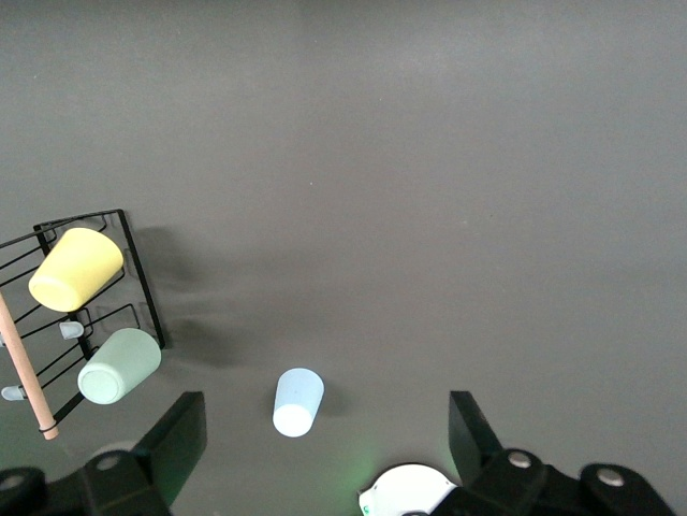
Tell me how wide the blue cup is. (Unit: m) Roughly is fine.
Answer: approximately 0.07 m
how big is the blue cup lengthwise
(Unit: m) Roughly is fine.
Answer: approximately 0.11 m
